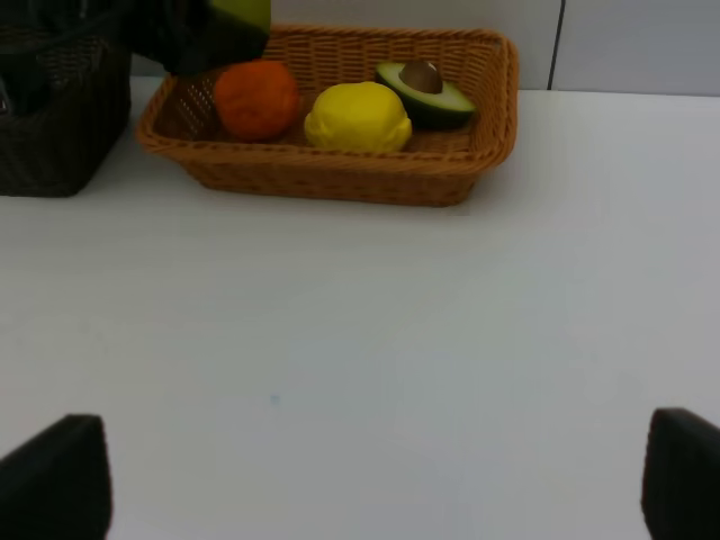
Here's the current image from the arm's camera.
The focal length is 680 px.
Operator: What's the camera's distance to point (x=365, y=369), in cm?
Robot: roughly 44.8 cm
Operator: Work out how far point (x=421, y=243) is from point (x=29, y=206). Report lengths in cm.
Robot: roughly 33.6 cm
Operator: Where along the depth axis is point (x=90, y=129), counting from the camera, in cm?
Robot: roughly 57.0 cm
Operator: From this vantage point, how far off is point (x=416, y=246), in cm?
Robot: roughly 52.5 cm
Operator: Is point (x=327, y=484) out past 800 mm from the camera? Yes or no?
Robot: no
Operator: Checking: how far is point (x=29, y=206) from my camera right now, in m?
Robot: roughly 0.585 m
